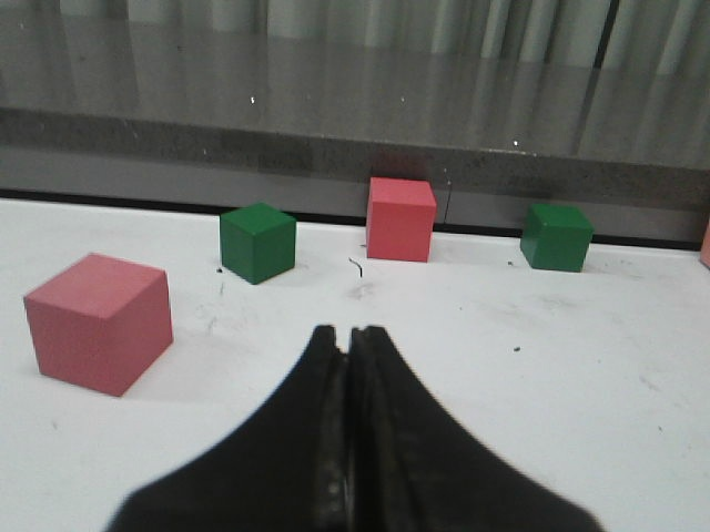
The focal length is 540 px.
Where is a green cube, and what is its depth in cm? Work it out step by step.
Location: (257, 235)
Opposite edges: (257, 204), (257, 283)
Size in pixels = 283 − 204 = 79 px
Physical size ≈ 7.2 cm
Distance = focal length × physical size / size in pixels = 540 × 7.2 / 79 = 49.2 cm
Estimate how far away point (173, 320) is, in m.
0.415
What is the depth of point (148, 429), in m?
0.322
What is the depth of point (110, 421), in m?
0.325
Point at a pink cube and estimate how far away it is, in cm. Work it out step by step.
Location: (100, 316)
Opposite edges: (26, 305), (171, 341)
Size in pixels = √((171 − 26)² + (341 − 305)²) = 149 px
Physical size ≈ 9.4 cm
Distance = focal length × physical size / size in pixels = 540 × 9.4 / 149 = 34.1 cm
